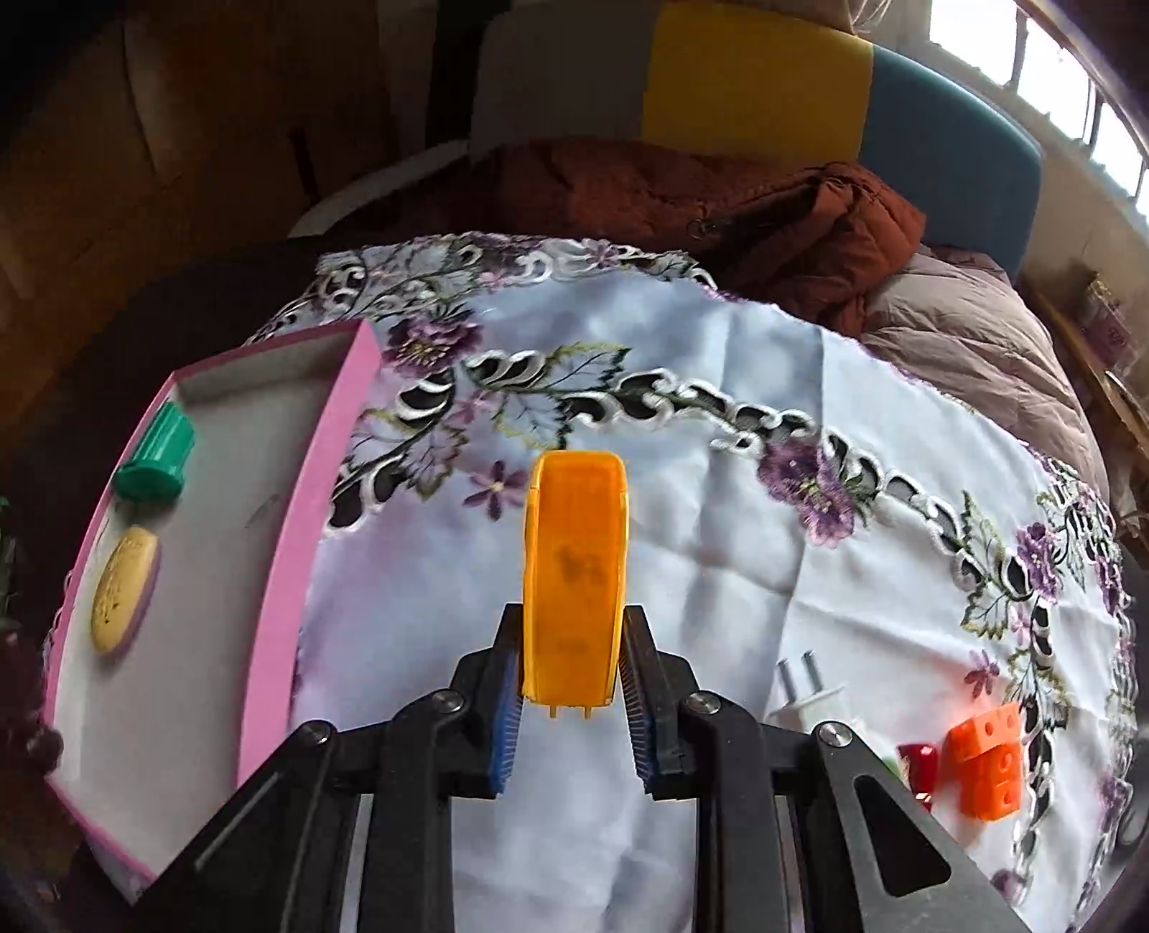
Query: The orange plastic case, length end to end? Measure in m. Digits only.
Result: 0.070
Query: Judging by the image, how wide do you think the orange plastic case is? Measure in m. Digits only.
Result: 0.025
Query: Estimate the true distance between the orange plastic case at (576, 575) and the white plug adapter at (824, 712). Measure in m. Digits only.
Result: 0.098
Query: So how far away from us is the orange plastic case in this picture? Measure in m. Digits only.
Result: 0.107
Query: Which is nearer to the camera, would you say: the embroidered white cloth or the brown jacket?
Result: embroidered white cloth
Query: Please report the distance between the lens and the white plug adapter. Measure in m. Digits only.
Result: 0.117
